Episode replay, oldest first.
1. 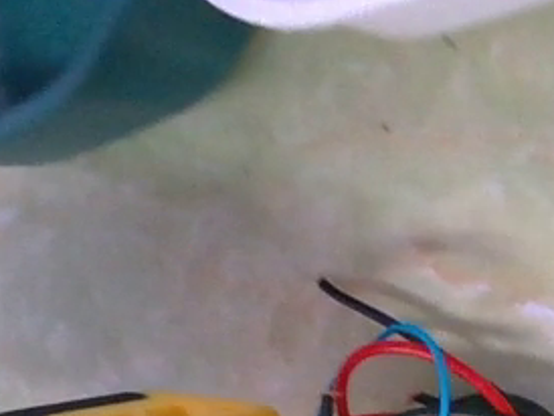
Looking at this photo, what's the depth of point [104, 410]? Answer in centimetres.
19.6cm.

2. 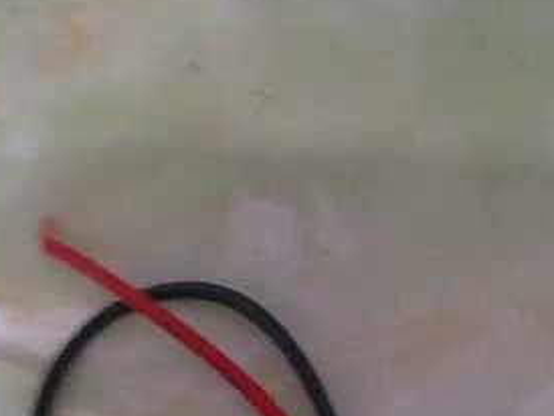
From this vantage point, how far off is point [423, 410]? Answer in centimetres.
13.2cm.

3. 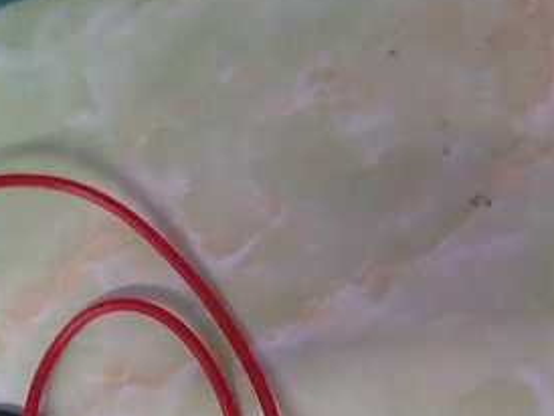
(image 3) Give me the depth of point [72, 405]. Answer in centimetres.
19.3cm.

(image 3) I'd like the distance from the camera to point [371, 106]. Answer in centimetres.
19.1cm.

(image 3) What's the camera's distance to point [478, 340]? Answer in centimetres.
17.4cm.

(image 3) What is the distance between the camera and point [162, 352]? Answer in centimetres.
19.1cm.

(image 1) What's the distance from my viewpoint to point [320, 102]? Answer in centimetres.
24.9cm.

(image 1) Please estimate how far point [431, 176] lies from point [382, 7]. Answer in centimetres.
7.2cm.

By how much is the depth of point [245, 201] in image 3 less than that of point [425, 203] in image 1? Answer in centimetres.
3.2cm.

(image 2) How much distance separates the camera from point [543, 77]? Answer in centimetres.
14.1cm.

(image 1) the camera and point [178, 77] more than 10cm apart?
Yes.

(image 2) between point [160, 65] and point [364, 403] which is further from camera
Point [160, 65].

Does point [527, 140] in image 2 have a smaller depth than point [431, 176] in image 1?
Yes.

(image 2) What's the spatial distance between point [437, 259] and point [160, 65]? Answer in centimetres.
6.5cm.

